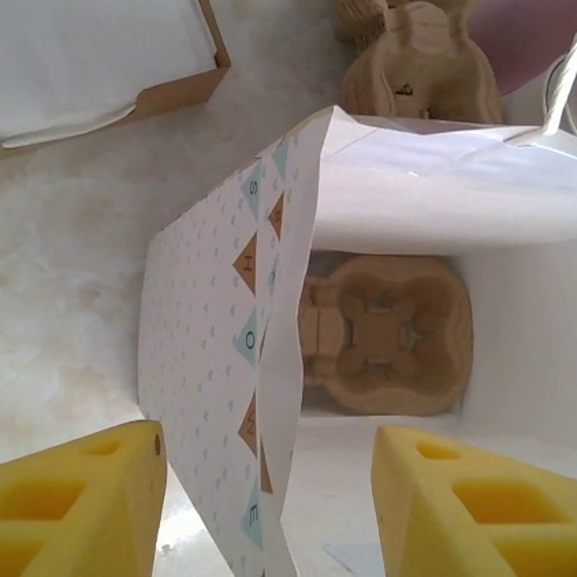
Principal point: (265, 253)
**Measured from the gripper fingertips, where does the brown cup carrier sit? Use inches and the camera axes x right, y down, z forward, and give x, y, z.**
(3.4, 1.1, 11.6)

